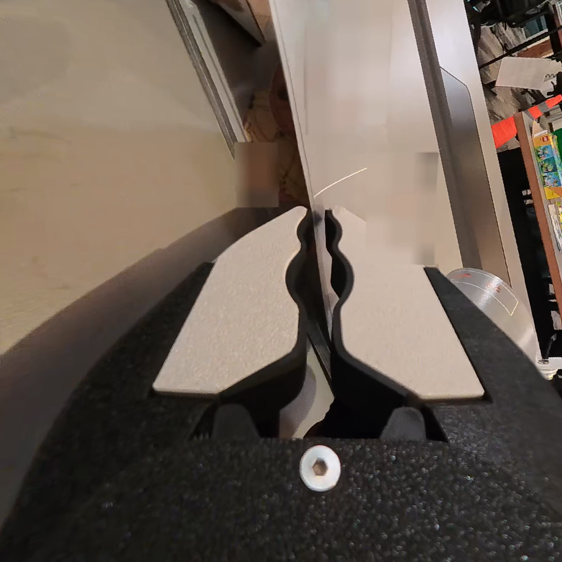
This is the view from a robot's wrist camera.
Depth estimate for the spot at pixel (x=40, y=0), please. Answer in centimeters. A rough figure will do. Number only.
10
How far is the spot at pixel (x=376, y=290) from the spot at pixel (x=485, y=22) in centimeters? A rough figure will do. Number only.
445
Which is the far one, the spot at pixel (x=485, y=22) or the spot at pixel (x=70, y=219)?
spot at pixel (x=485, y=22)
